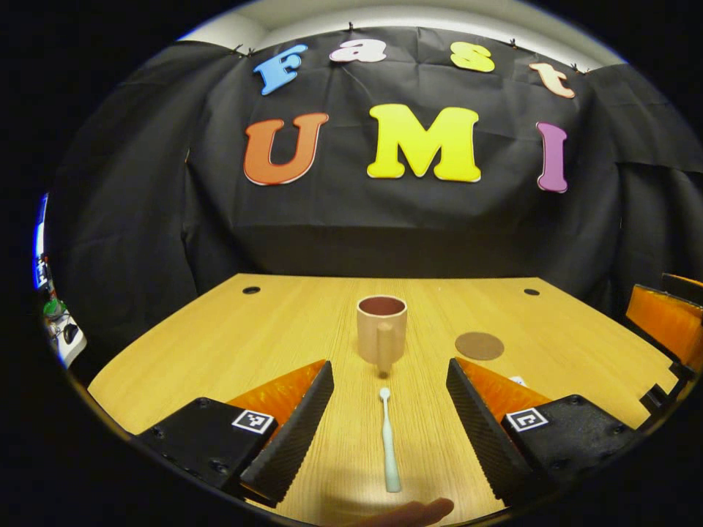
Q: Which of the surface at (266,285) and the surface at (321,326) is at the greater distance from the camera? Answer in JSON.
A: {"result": "surface at (266,285)"}
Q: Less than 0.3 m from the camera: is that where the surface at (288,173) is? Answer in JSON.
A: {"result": false}
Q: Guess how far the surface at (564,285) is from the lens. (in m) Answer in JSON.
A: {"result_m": 0.593}
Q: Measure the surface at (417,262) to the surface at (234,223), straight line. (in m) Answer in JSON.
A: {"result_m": 0.599}
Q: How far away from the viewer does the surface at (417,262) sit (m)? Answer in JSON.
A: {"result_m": 0.663}
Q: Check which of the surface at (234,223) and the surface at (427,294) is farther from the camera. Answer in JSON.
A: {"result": "surface at (234,223)"}
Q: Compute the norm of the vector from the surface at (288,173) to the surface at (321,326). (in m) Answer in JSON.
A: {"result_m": 0.503}
